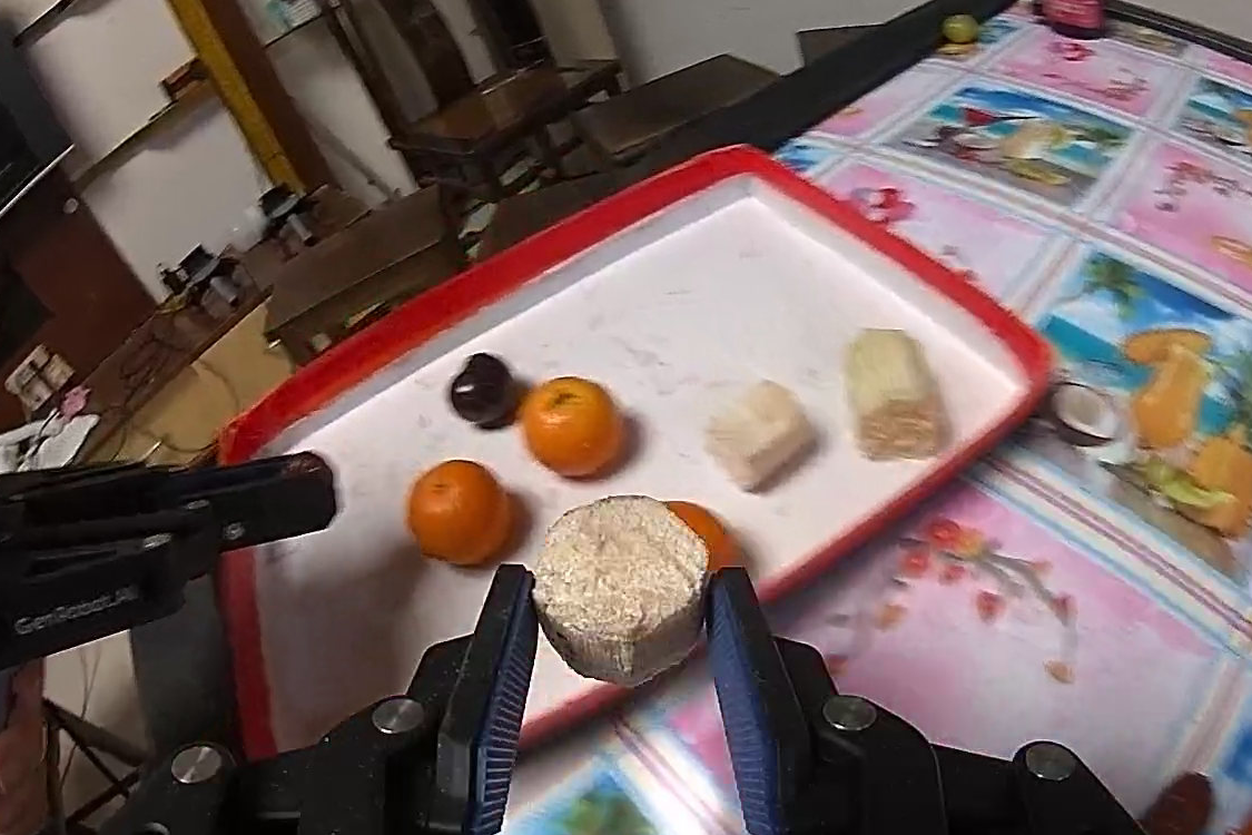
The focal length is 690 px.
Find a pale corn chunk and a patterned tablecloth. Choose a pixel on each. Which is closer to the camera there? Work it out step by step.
Pale corn chunk: pixel (619, 600), depth ~ 11.1 cm
Patterned tablecloth: pixel (1156, 513), depth ~ 17.6 cm
Comparison: 11.1 < 17.6
Answer: pale corn chunk
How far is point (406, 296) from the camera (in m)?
1.12
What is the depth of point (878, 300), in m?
0.27
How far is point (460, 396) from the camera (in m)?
0.27
